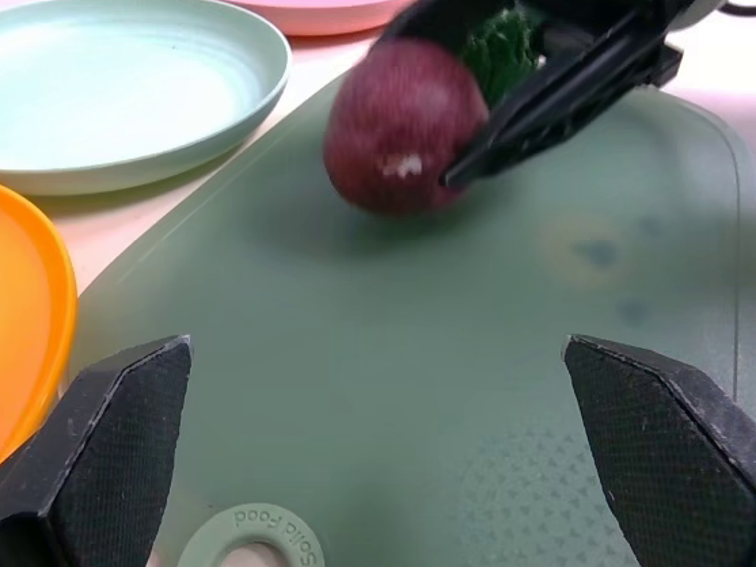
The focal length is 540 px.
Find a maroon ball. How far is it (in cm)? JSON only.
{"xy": [409, 107], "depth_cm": 17.1}
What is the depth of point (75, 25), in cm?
33.3
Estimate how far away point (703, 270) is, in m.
0.203
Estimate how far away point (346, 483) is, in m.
0.145
